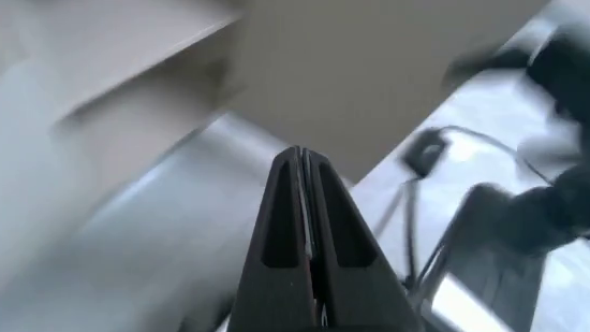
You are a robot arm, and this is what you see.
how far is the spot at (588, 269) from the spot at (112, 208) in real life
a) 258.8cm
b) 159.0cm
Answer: b)
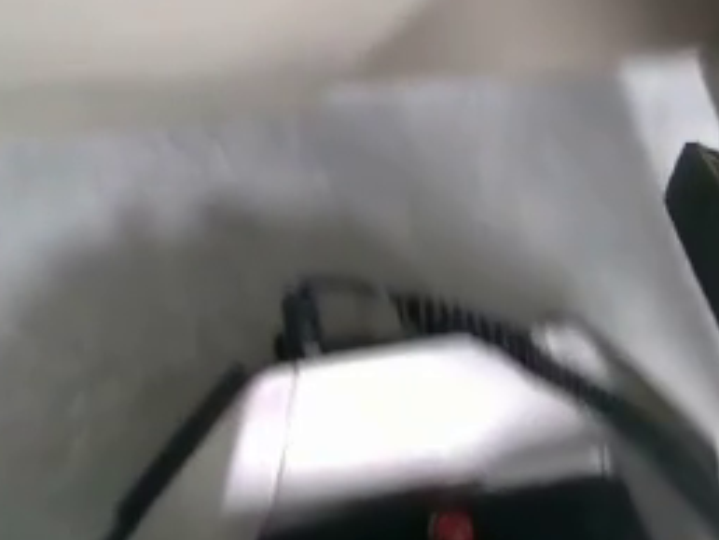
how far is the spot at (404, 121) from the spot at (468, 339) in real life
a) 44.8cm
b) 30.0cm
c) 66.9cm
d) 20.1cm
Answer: b)
